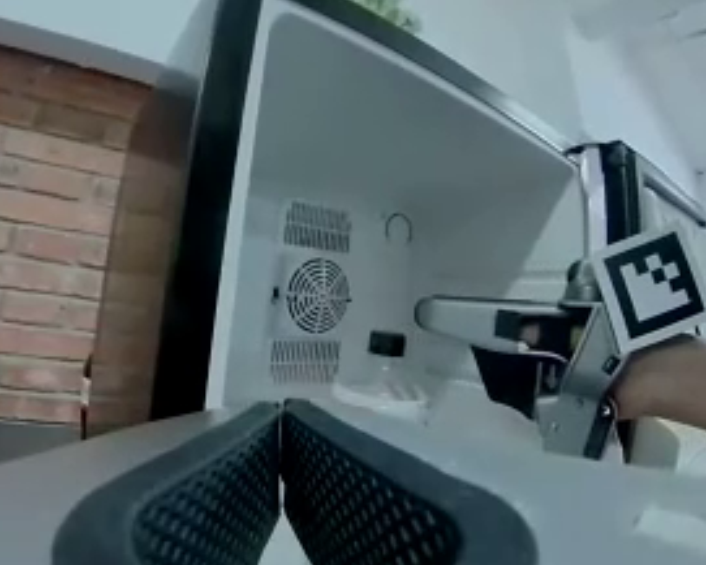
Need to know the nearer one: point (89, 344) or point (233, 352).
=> Point (233, 352).
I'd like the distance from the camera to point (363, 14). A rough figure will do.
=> ~0.20 meters.
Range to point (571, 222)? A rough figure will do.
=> ~0.40 meters.
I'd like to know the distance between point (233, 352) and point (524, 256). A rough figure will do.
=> ~0.33 meters.
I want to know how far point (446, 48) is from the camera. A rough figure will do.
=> ~1.03 meters.
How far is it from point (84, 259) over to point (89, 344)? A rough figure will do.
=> ~0.16 meters.
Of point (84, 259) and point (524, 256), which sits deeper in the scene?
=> Point (84, 259).
